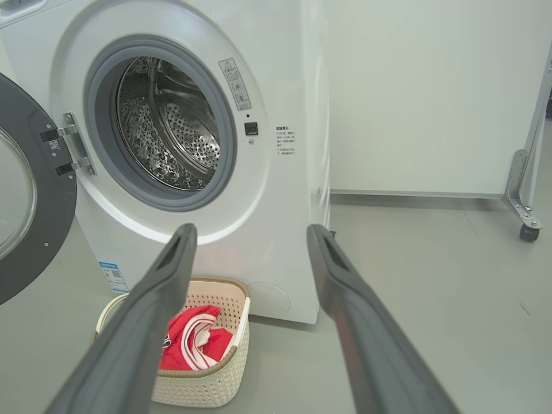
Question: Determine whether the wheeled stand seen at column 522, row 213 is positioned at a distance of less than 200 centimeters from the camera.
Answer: Yes

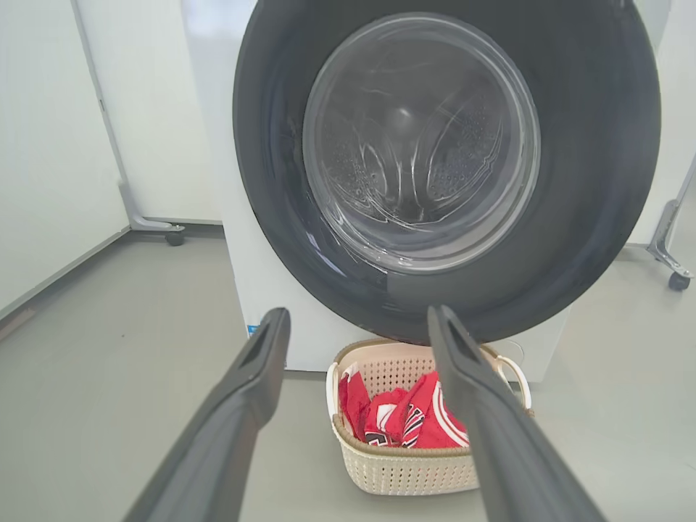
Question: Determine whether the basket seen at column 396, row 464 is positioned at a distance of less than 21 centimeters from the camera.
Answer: No

